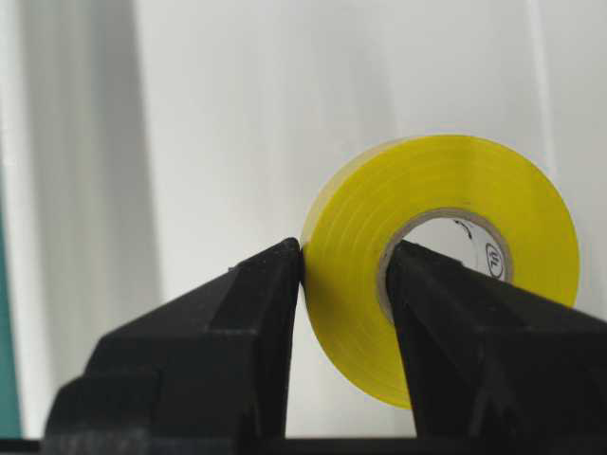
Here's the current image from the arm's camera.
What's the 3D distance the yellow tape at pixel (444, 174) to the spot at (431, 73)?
The yellow tape at pixel (444, 174) and the spot at (431, 73) sit about 11.5 cm from each other.

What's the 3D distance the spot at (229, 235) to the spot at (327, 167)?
The spot at (229, 235) and the spot at (327, 167) sit about 4.6 cm from each other.

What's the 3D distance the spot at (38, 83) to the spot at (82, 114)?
The spot at (38, 83) and the spot at (82, 114) sit about 1.8 cm from each other.

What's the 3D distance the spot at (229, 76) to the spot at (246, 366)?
The spot at (229, 76) and the spot at (246, 366) sit about 16.6 cm from each other.

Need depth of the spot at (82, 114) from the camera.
As far as I can tell, the spot at (82, 114) is 21.4 cm from the camera.

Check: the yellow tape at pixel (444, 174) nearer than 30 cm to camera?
Yes.

